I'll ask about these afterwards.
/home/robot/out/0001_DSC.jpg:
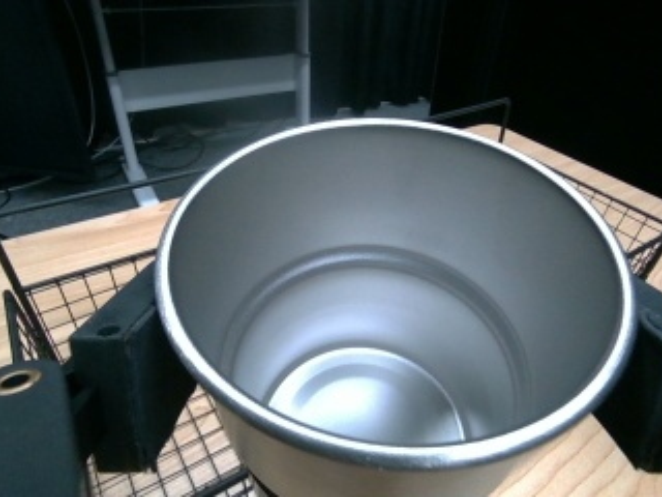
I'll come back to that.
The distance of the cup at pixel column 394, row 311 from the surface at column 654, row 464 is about 63 mm.
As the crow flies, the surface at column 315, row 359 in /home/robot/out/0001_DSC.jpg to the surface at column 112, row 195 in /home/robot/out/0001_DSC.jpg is 1684 mm.
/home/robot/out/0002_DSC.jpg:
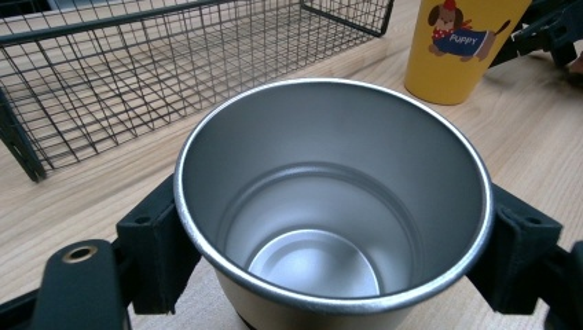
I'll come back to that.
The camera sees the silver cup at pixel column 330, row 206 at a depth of 123 mm.
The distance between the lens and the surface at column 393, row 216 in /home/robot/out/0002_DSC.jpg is 102 mm.
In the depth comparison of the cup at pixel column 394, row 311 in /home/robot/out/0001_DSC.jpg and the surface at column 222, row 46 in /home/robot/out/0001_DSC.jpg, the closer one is the cup at pixel column 394, row 311 in /home/robot/out/0001_DSC.jpg.
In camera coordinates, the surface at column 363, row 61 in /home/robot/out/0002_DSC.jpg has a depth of 318 mm.
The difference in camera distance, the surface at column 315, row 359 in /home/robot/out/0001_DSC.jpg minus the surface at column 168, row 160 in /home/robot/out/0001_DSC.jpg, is -1715 mm.
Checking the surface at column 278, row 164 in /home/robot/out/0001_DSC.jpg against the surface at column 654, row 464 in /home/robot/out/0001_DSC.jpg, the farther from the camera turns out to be the surface at column 278, row 164 in /home/robot/out/0001_DSC.jpg.
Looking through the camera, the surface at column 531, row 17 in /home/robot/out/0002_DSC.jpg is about 316 mm away.
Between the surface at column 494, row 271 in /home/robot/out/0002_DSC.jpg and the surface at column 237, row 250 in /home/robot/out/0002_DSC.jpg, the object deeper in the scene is the surface at column 237, row 250 in /home/robot/out/0002_DSC.jpg.
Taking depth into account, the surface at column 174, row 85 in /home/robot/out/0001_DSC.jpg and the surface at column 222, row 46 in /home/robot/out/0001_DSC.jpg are 379 mm apart.
